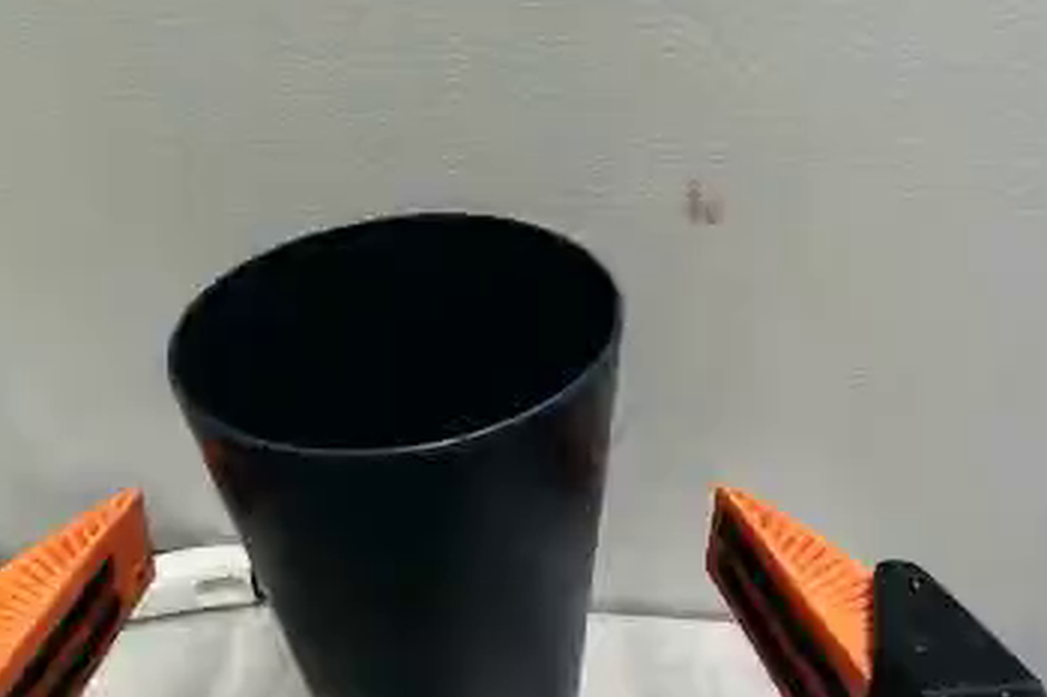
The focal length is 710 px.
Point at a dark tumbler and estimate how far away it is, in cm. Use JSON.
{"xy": [390, 381], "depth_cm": 18.6}
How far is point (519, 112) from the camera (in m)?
0.180
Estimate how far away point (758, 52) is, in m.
0.163
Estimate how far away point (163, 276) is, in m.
0.226
